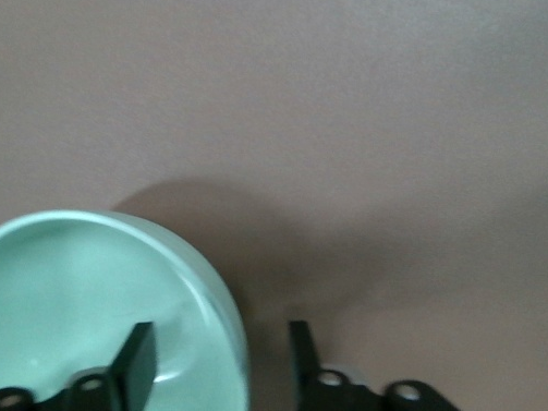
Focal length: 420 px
**Would you say the green bowl at 62,293 sits under 0.14 m away from the camera? Answer yes or no. If something is missing from the image, reply 'not visible'.**
no

**What is the true 3D distance from point 513,347 to point 344,190? Roughly is fine. Tell me briefly.**
About 0.10 m apart.

